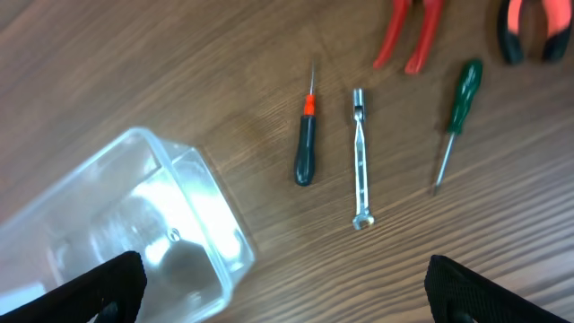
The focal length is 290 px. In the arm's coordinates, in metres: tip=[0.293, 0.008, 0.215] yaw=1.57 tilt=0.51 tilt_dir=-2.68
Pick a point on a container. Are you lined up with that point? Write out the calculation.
Container: pixel (138, 201)
Spot straight below the gripper: (335, 197)
Gap right in the image ≈ -0.257 m
Gap up in the image ≈ -0.015 m
Image right, in the arm's axes = (cos(yaw), sin(yaw)) = (cos(1.57), sin(1.57)) = (0.001, 1.000)
Image up, in the arm's axes = (-sin(yaw), cos(yaw)) = (-1.000, 0.001)
Move = gap right × image right + gap up × image up = -0.257 × (0.001, 1.000) + (-0.015) × (-1.000, 0.001) = (0.015, -0.257) m
New position = tip + move = (0.293, 0.008) + (0.015, -0.257) = (0.308, -0.249) m
Distance to move = √(0.015² + (-0.257)²) = 0.257 m
Lined up (within 0.02 m)? 0.257 ≥ 0.02, so no
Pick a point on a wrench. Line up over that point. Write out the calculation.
Wrench: pixel (363, 220)
Spot straight below the gripper: (335, 197)
Gap right in the image ≈ 0.030 m
Gap up in the image ≈ -0.023 m
Image right, in the arm's axes = (cos(yaw), sin(yaw)) = (cos(1.57), sin(1.57)) = (0.001, 1.000)
Image up, in the arm's axes = (-sin(yaw), cos(yaw)) = (-1.000, 0.001)
Move = gap right × image right + gap up × image up = 0.030 × (0.001, 1.000) + (-0.023) × (-1.000, 0.001) = (0.023, 0.030) m
New position = tip + move = (0.293, 0.008) + (0.023, 0.030) = (0.316, 0.038) m
Distance to move = √(0.023² + 0.030²) = 0.038 m
Lined up to begin with (within 0.02 m)? 0.038 ≥ 0.02, so no
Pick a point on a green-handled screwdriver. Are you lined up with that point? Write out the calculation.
Green-handled screwdriver: pixel (471, 76)
Spot straight below the gripper: (335, 197)
Gap right in the image ≈ 0.128 m
Gap up in the image ≈ 0.119 m
Image right, in the arm's axes = (cos(yaw), sin(yaw)) = (cos(1.57), sin(1.57)) = (0.001, 1.000)
Image up, in the arm's axes = (-sin(yaw), cos(yaw)) = (-1.000, 0.001)
Move = gap right × image right + gap up × image up = 0.128 × (0.001, 1.000) + 0.119 × (-1.000, 0.001) = (-0.119, 0.128) m
New position = tip + move = (0.293, 0.008) + (-0.119, 0.128) = (0.174, 0.136) m
Distance to move = √((-0.119)² + 0.128²) = 0.175 m
Lined up (within 0.02 m)? 0.175 ≥ 0.02, so no
